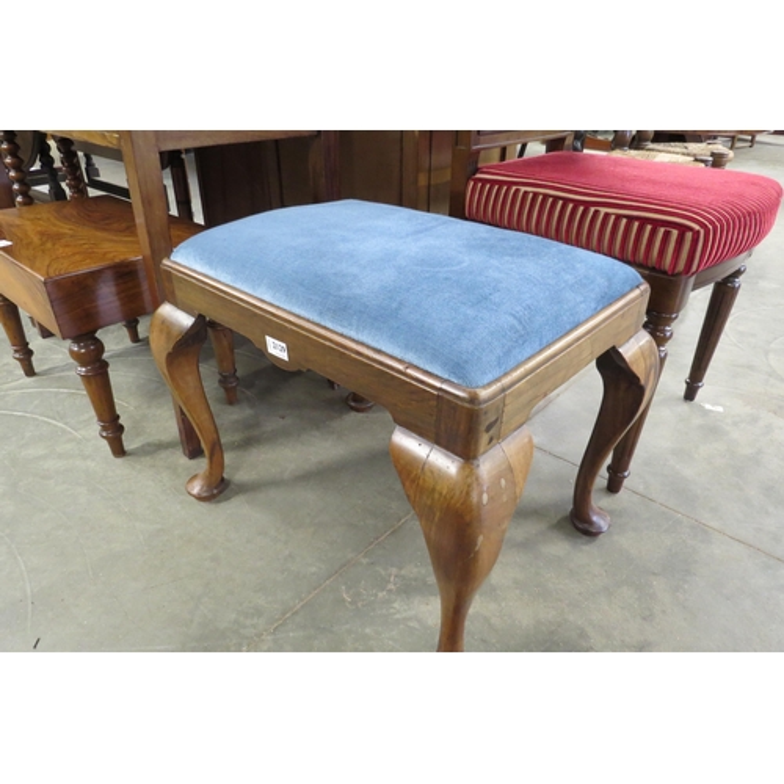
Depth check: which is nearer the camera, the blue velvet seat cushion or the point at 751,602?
blue velvet seat cushion

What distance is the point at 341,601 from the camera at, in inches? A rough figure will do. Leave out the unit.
44

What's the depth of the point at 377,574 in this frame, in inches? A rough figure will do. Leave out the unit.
46

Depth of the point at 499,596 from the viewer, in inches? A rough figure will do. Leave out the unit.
45

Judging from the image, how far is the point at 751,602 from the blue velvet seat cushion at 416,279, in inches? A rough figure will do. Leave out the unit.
26

